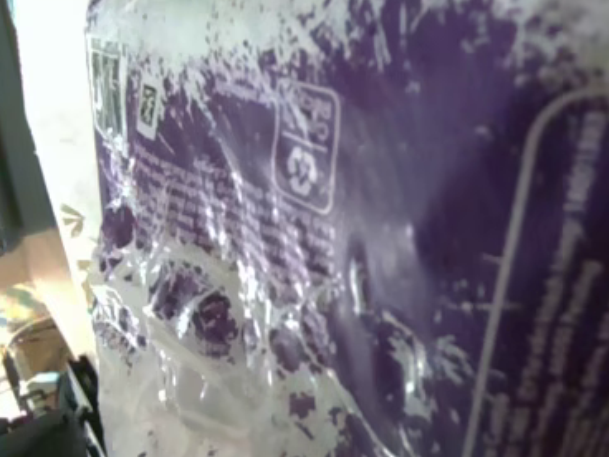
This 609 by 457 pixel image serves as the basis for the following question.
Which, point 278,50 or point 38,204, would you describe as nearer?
point 278,50

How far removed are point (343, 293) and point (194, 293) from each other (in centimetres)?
3.5

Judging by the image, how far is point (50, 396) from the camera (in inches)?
84.80

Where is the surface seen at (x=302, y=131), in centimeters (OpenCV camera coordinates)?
(0.0, -1.1, 6.3)

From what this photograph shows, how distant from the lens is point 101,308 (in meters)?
0.118

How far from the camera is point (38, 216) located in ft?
1.823

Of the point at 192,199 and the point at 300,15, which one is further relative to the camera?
the point at 192,199

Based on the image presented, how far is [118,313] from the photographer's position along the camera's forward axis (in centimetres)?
11.2

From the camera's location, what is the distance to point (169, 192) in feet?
0.295

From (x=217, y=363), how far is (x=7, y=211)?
0.521 m

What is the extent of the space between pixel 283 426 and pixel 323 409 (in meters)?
0.011

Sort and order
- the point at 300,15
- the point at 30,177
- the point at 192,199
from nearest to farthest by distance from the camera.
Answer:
the point at 300,15 < the point at 192,199 < the point at 30,177

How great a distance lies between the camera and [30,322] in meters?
2.509

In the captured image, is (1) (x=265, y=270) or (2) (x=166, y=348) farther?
(2) (x=166, y=348)

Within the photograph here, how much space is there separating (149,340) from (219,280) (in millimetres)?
28

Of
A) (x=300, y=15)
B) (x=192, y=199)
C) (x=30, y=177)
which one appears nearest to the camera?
(x=300, y=15)

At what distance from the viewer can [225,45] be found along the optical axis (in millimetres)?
71

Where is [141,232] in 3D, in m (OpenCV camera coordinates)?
(-0.029, 0.001, 0.100)

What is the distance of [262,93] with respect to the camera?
67 mm

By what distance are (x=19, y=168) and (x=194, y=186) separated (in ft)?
1.682

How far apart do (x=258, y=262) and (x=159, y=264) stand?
29mm

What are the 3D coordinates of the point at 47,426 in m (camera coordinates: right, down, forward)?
(-0.041, 0.031, 0.087)

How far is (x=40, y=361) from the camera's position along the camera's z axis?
7.611 feet
